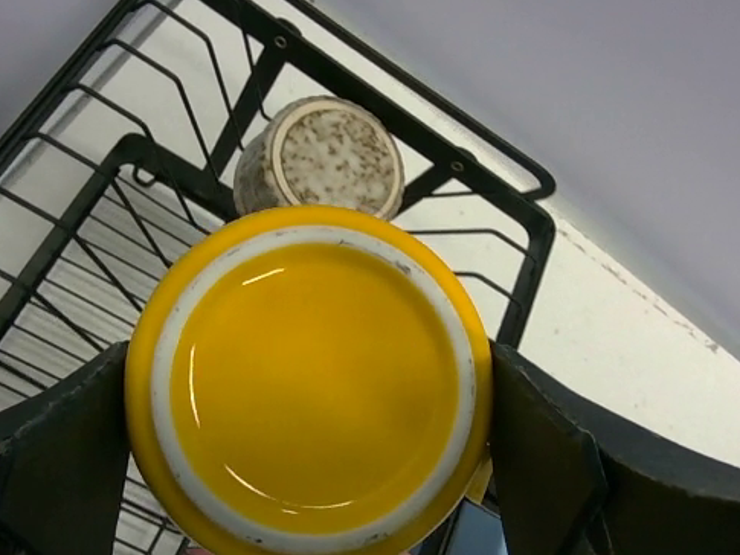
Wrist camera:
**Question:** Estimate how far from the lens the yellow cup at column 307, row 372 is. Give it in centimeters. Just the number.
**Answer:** 12.4

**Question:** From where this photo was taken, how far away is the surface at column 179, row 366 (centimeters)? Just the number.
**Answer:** 11.7

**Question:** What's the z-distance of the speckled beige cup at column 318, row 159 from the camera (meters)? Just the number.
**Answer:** 0.250

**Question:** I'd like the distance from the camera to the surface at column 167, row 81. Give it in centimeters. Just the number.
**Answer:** 47.1

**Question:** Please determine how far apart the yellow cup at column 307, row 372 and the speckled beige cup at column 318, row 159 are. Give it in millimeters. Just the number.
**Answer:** 144

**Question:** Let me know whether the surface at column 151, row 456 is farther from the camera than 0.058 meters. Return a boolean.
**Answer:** True

